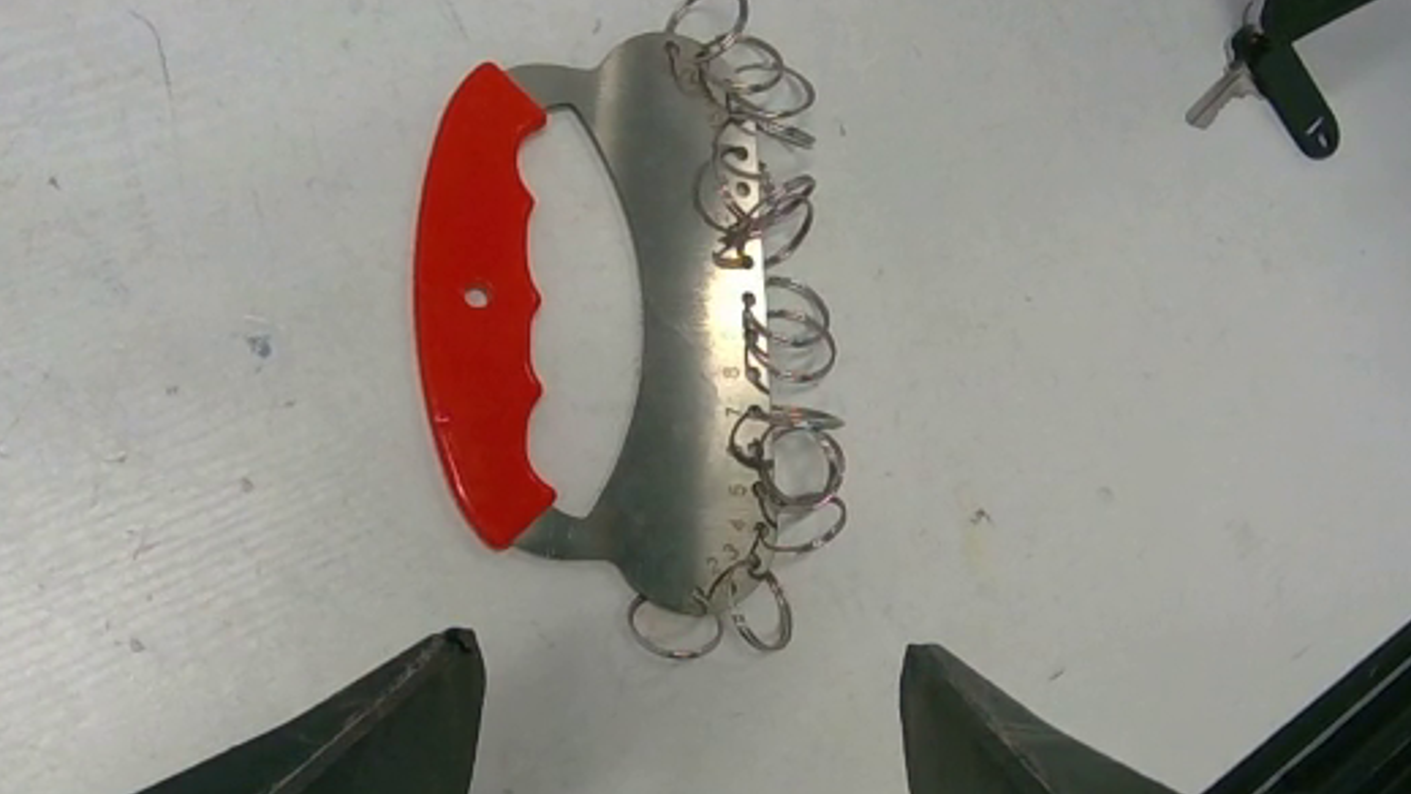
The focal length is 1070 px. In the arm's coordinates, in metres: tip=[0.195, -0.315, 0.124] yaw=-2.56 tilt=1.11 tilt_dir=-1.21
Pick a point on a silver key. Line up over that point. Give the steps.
Silver key: at (1235, 85)
Where the gripper would land: (518, 688)
Gap right in the picture ≈ 0.230 m
Gap up in the picture ≈ 0.204 m
Picture right, in the arm's axes = (cos(yaw), sin(yaw)) = (cos(-2.56), sin(-2.56)) = (-0.836, -0.549)
Picture up, in the arm's axes = (-sin(yaw), cos(yaw)) = (0.549, -0.836)
Move = gap right × picture right + gap up × picture up = 0.230 × (-0.836, -0.549) + 0.204 × (0.549, -0.836) = (-0.080, -0.297) m
Target = tip + move = (0.195, -0.315) + (-0.080, -0.297) = (0.115, -0.612) m
Distance to move = √((-0.080)² + (-0.297)²) = 0.308 m
Lined up to begin with (within 0.02 m)? 0.308 ≥ 0.02, so no
